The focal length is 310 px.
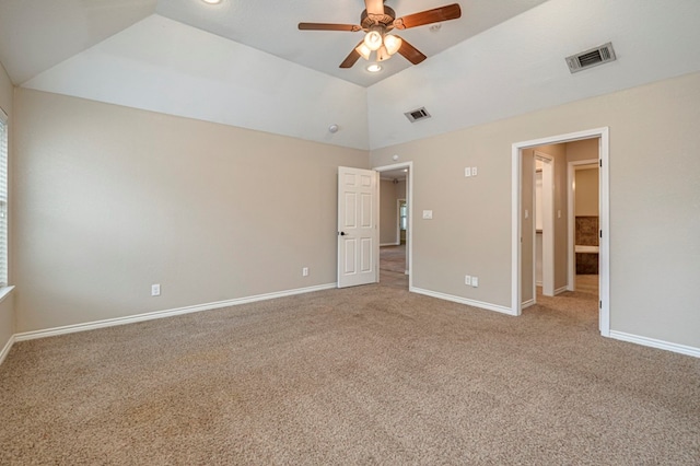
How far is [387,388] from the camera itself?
217 cm

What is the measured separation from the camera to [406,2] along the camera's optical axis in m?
2.63

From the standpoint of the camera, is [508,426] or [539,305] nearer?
[508,426]

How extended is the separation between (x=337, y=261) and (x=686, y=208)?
4151 millimetres

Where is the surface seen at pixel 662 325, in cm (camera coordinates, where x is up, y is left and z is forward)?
(-85, -288, 285)

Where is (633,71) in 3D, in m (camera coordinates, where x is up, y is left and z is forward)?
(1.48, -2.60, 2.83)

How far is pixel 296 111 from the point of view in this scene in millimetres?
4375

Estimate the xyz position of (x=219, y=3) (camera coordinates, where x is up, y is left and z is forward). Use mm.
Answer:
(1959, 1117, 2643)

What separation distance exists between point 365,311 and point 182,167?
115 inches

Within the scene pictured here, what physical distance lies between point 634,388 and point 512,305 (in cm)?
169

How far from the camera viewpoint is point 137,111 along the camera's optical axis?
3.51m

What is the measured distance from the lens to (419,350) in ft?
9.23

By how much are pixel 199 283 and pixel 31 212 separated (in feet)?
5.73

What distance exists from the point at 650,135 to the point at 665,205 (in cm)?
67

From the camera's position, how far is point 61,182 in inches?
124

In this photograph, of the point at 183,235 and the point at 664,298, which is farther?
the point at 183,235

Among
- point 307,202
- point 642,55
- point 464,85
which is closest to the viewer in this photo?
point 642,55

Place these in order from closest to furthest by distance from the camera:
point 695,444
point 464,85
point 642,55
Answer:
1. point 695,444
2. point 642,55
3. point 464,85

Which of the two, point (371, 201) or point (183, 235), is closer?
point (183, 235)

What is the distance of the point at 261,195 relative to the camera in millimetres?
4484

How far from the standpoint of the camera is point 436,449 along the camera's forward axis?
1599mm

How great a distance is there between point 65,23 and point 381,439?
3.77m

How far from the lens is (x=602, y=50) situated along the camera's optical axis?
9.12 feet
